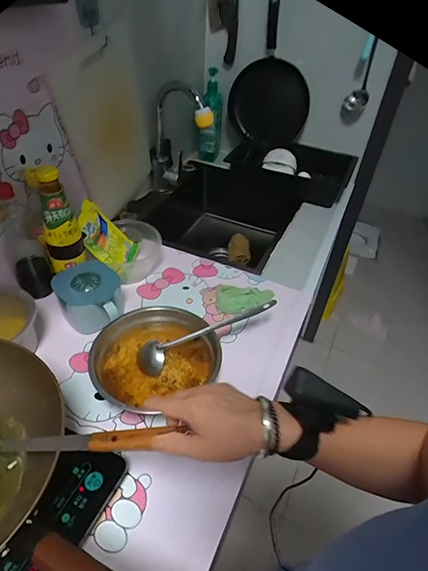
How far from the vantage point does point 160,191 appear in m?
1.10

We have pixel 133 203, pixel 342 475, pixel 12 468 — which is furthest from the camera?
pixel 133 203

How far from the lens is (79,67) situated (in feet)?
2.40

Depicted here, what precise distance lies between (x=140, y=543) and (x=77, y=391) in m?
0.25

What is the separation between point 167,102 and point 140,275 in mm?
602

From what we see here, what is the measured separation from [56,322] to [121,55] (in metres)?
0.58

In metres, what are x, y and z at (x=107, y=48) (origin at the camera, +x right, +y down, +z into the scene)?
(-0.219, -0.488, 0.770)

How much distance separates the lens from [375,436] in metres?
0.39

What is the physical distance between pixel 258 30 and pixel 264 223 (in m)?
0.56

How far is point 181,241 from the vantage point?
145.0 centimetres

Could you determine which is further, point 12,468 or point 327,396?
point 12,468

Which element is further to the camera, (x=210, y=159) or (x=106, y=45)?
(x=210, y=159)

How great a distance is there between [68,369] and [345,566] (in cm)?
54.8

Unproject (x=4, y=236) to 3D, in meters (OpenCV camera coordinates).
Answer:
(-0.391, -0.092, 0.699)

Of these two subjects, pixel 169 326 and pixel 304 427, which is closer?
pixel 304 427

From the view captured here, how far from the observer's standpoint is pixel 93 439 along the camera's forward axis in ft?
1.38

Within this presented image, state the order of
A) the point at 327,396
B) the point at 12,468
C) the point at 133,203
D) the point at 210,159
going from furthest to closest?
the point at 210,159 > the point at 133,203 > the point at 12,468 > the point at 327,396

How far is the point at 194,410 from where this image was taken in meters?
0.36

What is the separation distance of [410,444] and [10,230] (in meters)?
0.71

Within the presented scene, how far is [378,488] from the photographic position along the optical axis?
15.50 inches

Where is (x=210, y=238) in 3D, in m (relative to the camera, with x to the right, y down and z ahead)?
(-0.013, -0.177, 1.417)

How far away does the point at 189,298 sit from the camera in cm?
80.0

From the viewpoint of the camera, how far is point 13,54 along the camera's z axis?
2.014 ft
